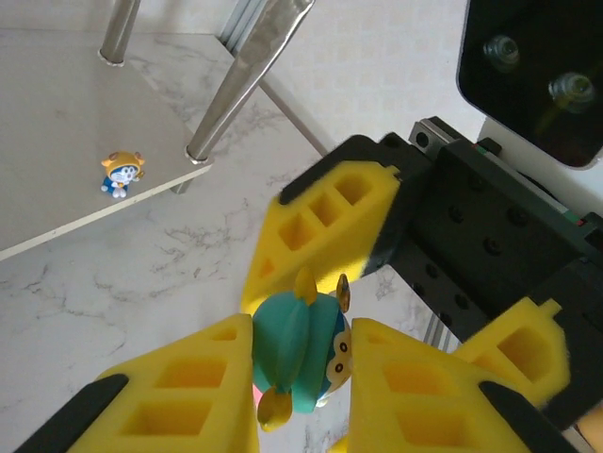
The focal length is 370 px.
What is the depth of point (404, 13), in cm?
64.6
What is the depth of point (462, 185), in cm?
12.1
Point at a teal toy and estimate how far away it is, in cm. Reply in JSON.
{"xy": [302, 348], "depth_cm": 7.9}
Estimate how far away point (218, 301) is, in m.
0.427
